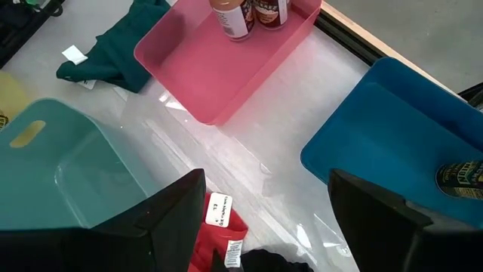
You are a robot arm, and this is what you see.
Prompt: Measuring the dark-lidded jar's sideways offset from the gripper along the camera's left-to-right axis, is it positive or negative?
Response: Positive.

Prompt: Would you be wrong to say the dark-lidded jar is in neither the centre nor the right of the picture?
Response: Yes.

